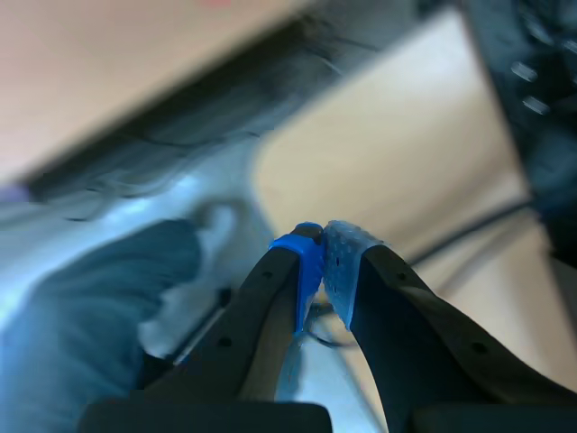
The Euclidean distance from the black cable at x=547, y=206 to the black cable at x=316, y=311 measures 24.2 centimetres.
